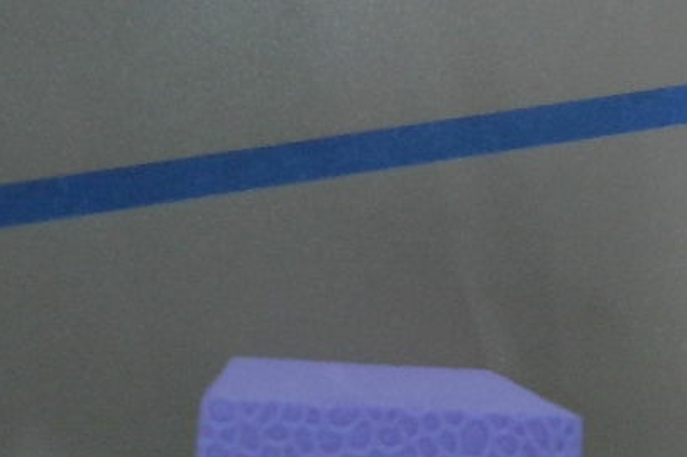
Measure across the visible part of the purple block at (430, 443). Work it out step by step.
True size ≈ 6.0 cm
Endpoints: (198, 443), (579, 443)
Size in pixels = 579 - 198 = 381 px
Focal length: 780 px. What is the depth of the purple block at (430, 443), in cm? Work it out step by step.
Distance from the camera = focal length * true size / size in pixels = 780 * 6.0 / 381 = 12.3 cm
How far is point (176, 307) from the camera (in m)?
0.18
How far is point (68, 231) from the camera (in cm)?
18.0
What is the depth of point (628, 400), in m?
0.18
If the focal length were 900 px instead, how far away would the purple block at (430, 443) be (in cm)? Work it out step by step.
Distance from the camera = focal length * true size / size in pixels = 900 * 6.0 / 381 = 14.2 cm
